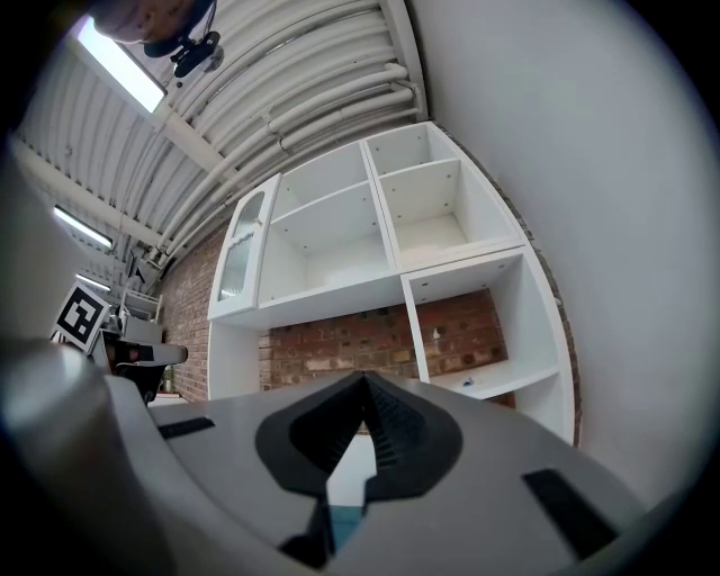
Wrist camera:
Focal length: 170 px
- Estimate the real-world distance between the point at (390, 183) and the point at (232, 208). [inches] Leave out the unit.
= 69.9
- The point at (232, 208) nearer to the lens than the point at (390, 183)?
= No
- Camera-to-point at (252, 242) range? [inches] Leave out the unit.
= 20.5
- Compared with the point at (413, 350), is the point at (209, 293) closer to the camera?
= No
- How far away from the viewer does the point at (410, 295) sit? [inches] Leave out the unit.
= 12.7
- What's the range from the camera to the point at (421, 262)? [inches] Leave out the unit.
= 13.1
